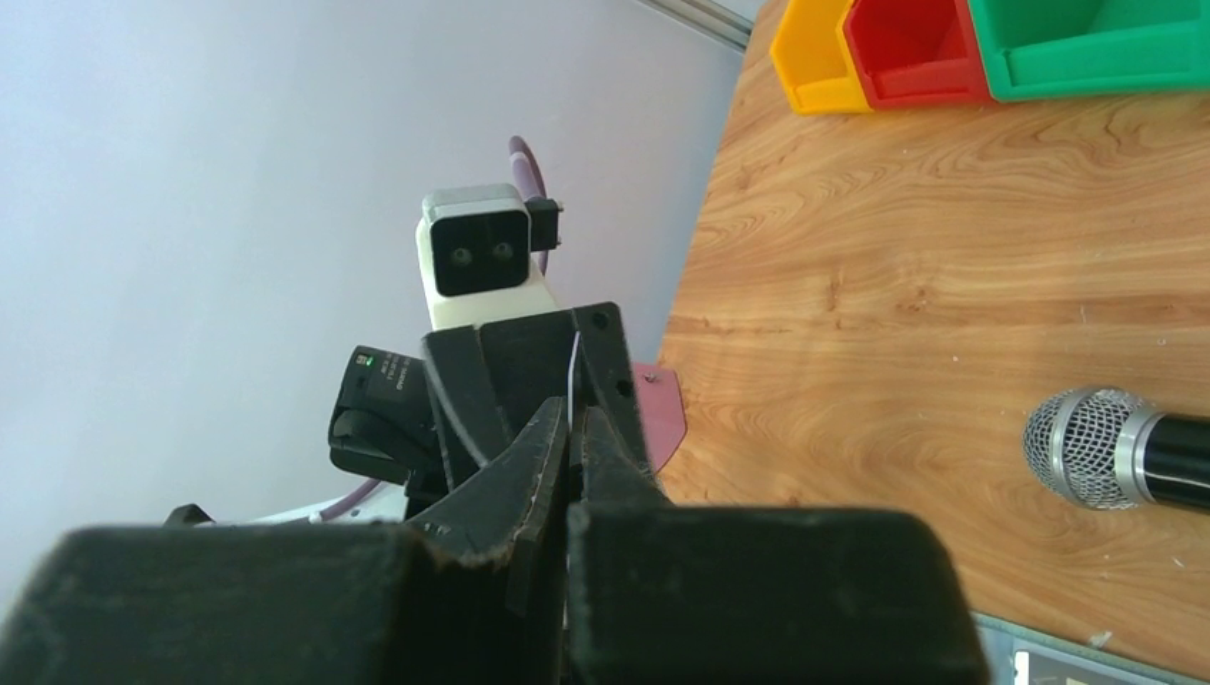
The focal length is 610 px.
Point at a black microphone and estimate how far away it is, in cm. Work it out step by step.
Position in the image: (1115, 453)
Opposite edges: (1116, 509), (1117, 389)
Size in the image = sqrt((1117 - 1116)^2 + (509 - 389)^2) = 120 px
True size: about 4.7 cm
Depth = focal length * true size / size in the image = 610 * 4.7 / 120 = 23.9 cm
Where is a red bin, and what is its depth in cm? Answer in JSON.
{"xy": [909, 36], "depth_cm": 44.6}
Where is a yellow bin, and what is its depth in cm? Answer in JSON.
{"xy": [812, 57], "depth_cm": 55.2}
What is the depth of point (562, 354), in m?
0.248
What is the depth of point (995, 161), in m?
0.380
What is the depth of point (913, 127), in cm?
46.0
